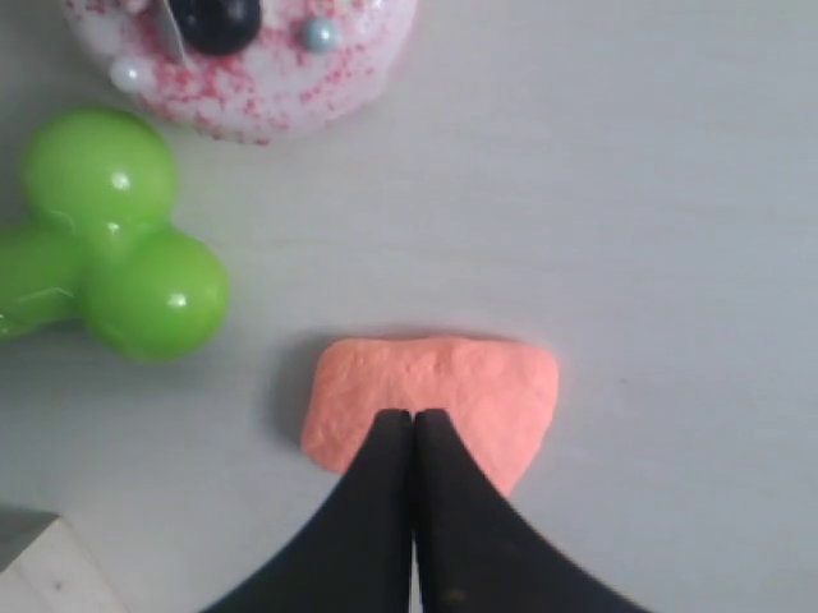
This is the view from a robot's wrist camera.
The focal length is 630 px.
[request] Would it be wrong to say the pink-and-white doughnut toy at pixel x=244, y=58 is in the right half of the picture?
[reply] yes
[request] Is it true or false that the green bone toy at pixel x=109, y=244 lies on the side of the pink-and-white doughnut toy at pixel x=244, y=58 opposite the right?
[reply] true
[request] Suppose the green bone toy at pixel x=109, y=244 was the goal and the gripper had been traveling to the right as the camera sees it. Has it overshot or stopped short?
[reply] overshot
